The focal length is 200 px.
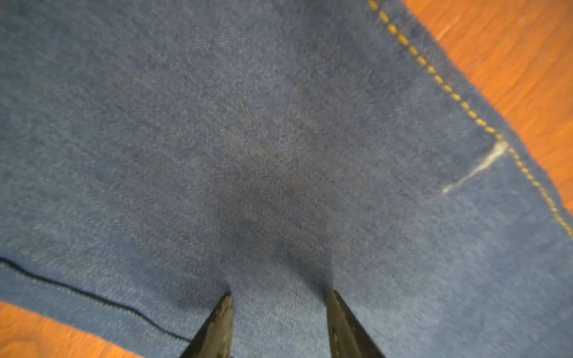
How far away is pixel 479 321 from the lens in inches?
4.22

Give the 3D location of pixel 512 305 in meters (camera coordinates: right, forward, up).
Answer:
(0.121, 0.105, -0.059)

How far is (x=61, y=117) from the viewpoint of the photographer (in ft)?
0.206

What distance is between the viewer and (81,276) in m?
0.081

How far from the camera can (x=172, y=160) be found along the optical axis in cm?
6.9

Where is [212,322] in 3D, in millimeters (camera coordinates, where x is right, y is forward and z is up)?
(-25, 73, -47)

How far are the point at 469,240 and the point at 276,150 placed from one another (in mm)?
95

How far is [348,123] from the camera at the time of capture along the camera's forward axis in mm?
70

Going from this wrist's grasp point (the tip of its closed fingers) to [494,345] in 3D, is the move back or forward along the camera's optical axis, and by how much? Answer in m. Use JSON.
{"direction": "forward", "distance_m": 0.020}

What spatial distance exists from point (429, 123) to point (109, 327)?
0.506 ft

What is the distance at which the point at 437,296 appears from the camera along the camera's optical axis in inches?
3.94

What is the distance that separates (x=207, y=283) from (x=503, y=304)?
15.0cm

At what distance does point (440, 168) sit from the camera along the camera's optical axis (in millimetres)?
78

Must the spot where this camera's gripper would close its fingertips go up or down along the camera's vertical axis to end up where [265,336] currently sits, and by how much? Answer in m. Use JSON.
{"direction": "down", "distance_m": 0.020}

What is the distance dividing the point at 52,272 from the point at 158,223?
0.157ft

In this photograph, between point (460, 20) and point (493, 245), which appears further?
point (493, 245)

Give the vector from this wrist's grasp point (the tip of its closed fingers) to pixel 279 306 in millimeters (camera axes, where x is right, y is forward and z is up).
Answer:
(-1, 0, -3)

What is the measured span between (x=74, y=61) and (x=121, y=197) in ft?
0.133

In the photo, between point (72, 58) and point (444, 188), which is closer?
point (72, 58)

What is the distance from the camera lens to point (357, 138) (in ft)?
0.237

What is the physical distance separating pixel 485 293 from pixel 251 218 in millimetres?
123

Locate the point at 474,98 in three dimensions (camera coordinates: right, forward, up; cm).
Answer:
(6.9, 7.1, 2.8)

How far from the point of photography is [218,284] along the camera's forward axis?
0.087 meters

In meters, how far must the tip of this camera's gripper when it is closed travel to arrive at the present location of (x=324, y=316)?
0.024

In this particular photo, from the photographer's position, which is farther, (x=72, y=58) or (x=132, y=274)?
(x=132, y=274)
